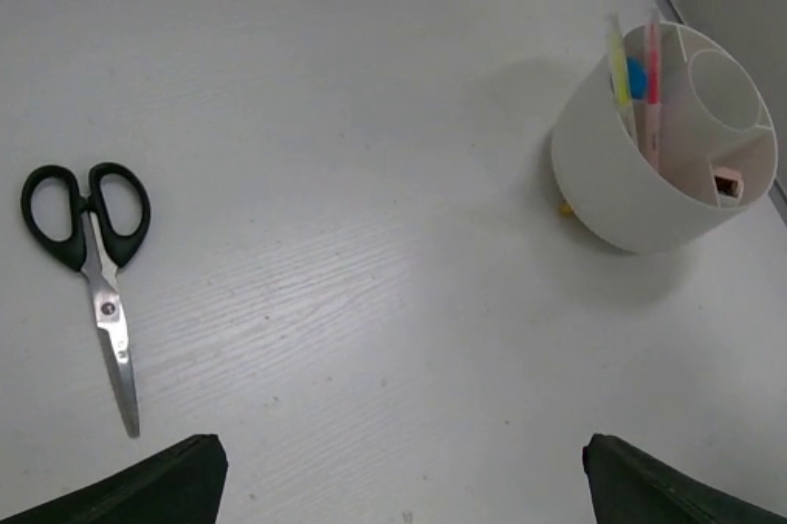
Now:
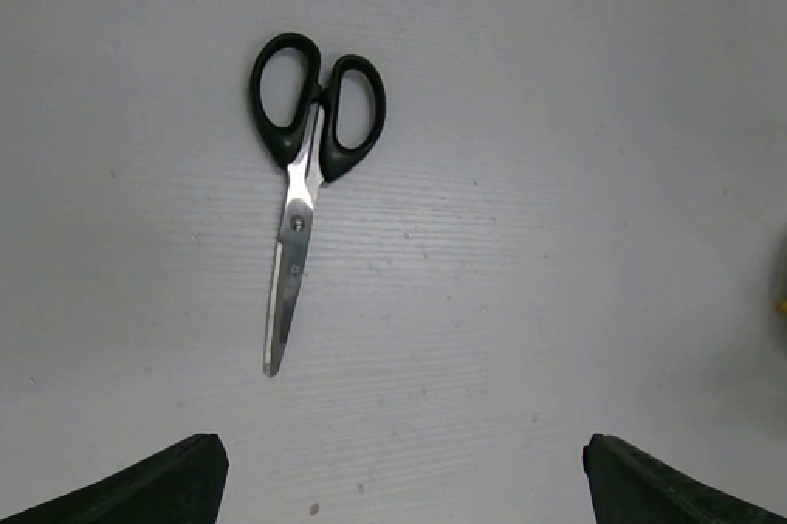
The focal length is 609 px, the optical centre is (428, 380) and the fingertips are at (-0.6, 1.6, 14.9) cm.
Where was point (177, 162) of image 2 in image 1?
out of view
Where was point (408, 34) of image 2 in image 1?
[144, 131]
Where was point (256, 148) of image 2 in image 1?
[50, 264]
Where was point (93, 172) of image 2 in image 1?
out of view
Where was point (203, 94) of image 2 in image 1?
out of view
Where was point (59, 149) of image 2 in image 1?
out of view
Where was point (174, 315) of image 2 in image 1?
[31, 420]
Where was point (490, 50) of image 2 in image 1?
[220, 117]
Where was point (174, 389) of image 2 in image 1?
[55, 479]
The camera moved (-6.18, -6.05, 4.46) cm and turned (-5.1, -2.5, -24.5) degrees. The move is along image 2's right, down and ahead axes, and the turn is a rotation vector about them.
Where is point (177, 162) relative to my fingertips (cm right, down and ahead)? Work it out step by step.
Match in image 1: out of view, so can't triangulate
Estimated depth ≈ 26.6 cm
Right of the camera ≈ -11.1 cm
Down from the camera ≈ -9.7 cm
Offset = (right, down, depth) − fingertips = (-11.1, -9.7, 26.6) − (-0.6, 1.6, 14.9) = (-10.5, -11.3, 11.7) cm
Between the fingers? no
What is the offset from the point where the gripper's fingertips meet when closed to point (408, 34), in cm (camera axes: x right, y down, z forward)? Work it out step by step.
Match in image 1: (144, 131)
Lens distortion: small
Corrected for the turn = (144, 131) rotated by (5.1, 2.5, 24.5) degrees = (306, -24)
Parallax in x = 306 − 408 = -102 px
Pixels from centre = 306 − 428 = -122 px
Depth = (focal length × move right − pixels from centre × move ahead) ÷ parallax = (609 × (-6.18) − (-122) × 4.46) ÷ (-102) = (-3763.62 − (-544.12)) ÷ (-102) = -3219.5 ÷ (-102) = 31.6 cm
Right of the camera ≈ -1.1 cm
Down from the camera ≈ -18.2 cm
Offset = (right, down, depth) − fingertips = (-1.1, -18.2, 31.6) − (-0.6, 1.6, 14.9) = (-0.5, -19.8, 16.7) cm
Between the fingers? no
